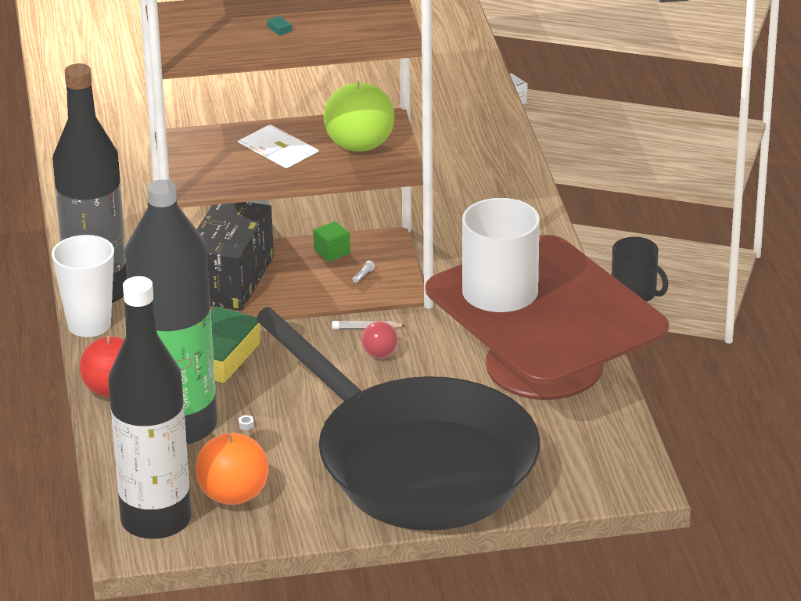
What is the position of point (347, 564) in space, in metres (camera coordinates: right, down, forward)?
(-0.056, 0.280, 2.987)

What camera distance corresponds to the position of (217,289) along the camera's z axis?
332.0 centimetres

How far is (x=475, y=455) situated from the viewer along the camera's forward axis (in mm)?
3097

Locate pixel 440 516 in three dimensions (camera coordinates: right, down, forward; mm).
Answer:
(42, 227, 2965)

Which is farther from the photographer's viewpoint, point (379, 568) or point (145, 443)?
point (379, 568)

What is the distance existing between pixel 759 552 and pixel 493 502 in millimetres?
1298

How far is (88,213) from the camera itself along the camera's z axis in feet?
10.75

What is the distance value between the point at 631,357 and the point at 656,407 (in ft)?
0.46

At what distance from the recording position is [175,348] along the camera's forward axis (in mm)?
3051

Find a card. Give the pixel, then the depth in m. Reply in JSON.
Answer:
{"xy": [278, 146], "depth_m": 3.307}

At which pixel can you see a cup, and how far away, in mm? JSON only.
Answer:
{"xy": [85, 282], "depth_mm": 3245}

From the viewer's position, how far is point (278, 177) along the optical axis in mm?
3253

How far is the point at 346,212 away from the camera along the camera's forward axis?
351.3 cm

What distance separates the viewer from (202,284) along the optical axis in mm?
3032

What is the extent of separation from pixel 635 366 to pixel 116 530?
172.6 cm

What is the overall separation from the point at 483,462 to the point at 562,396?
0.15 meters

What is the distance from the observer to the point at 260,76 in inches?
149.34

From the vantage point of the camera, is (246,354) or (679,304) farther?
(679,304)

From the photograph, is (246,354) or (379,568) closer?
(246,354)
